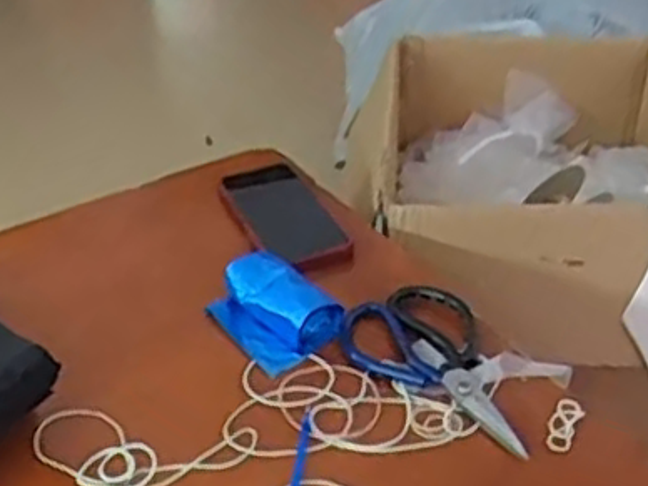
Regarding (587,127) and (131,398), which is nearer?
(131,398)

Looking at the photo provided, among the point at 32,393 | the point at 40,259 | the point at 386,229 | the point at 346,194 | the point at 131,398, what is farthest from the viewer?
the point at 346,194

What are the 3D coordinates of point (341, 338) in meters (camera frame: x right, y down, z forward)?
(0.014, 0.074, 0.764)

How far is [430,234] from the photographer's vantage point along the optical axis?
3.016 ft

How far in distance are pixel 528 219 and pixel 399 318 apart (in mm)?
184

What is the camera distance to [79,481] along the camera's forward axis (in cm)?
66.9

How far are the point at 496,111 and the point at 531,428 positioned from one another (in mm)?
693

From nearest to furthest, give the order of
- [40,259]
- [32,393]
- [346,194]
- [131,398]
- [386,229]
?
[32,393] → [131,398] → [40,259] → [386,229] → [346,194]

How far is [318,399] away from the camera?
72.3 centimetres

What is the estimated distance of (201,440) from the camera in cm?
69.7

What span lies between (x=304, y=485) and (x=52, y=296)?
28.6 cm

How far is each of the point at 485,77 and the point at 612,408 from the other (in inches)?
18.67

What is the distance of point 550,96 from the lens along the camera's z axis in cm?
123.0

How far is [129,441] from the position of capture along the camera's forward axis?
2.283 feet

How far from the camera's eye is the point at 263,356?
76.4 cm

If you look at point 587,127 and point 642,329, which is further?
point 587,127

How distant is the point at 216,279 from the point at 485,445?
0.277 metres

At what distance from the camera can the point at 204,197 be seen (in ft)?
3.098

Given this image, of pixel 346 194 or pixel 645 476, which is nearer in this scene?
pixel 645 476

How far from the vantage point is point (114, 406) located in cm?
72.5

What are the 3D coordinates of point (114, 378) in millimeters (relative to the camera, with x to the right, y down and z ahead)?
(-158, 102, 741)

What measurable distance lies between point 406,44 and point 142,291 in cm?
57.9

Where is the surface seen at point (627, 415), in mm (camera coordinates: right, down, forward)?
(303, 172, 979)
